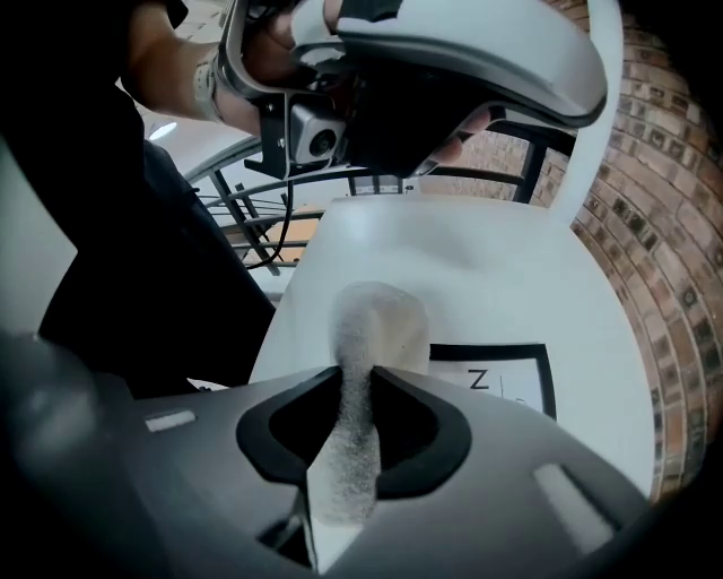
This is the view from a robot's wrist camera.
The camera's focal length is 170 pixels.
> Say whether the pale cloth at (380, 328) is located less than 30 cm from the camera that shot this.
Yes.
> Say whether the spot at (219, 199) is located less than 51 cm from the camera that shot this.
No.
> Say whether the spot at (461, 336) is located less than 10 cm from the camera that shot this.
No.
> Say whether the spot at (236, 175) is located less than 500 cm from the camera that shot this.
Yes.
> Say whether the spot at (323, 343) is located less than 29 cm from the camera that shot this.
Yes.
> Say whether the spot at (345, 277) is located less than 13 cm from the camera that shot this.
No.
